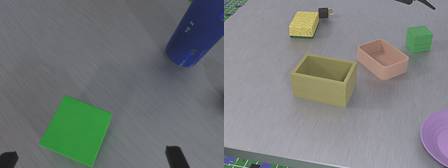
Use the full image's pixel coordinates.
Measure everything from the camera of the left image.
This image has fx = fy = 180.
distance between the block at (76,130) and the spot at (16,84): 0.123m
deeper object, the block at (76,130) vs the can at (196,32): The can
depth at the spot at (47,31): 0.278m
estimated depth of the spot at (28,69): 0.248m
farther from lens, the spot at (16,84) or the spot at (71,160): The spot at (16,84)
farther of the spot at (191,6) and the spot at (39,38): The spot at (39,38)
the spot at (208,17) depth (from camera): 0.186m
